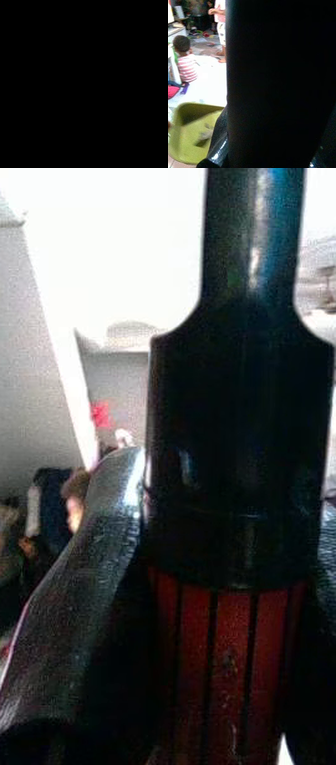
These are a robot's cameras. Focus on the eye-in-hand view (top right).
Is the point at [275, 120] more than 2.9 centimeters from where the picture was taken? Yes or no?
Yes.
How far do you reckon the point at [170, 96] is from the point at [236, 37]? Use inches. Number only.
51.8
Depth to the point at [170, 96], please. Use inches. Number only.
46.0
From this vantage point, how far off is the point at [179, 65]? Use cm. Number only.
126.2
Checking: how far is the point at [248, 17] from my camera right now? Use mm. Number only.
51
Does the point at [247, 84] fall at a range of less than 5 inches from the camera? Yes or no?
Yes.
